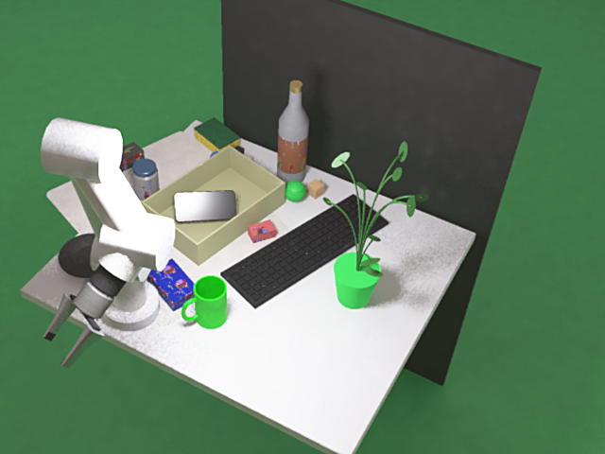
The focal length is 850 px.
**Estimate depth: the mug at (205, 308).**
6.1ft

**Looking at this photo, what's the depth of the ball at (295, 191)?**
7.1ft

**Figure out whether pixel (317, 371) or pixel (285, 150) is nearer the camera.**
pixel (317, 371)

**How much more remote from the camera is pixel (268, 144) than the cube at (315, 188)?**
1.2ft

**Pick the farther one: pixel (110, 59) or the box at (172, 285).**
pixel (110, 59)

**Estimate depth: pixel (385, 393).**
5.9ft

